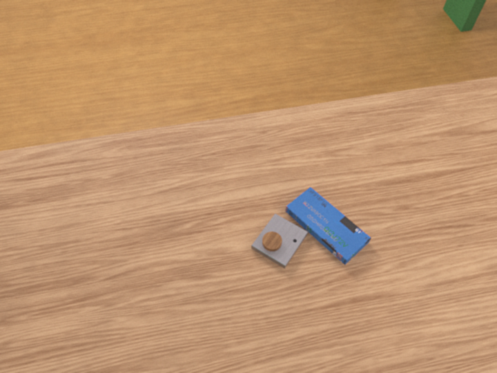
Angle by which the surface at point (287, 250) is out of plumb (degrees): 90
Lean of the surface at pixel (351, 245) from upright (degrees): 90
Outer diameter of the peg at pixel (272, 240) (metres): 0.027
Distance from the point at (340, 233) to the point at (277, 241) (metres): 0.090
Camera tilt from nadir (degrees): 35
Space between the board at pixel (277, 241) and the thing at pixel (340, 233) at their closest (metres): 0.005
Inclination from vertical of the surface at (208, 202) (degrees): 90
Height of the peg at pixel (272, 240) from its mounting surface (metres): 0.007
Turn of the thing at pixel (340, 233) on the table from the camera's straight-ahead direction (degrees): 42
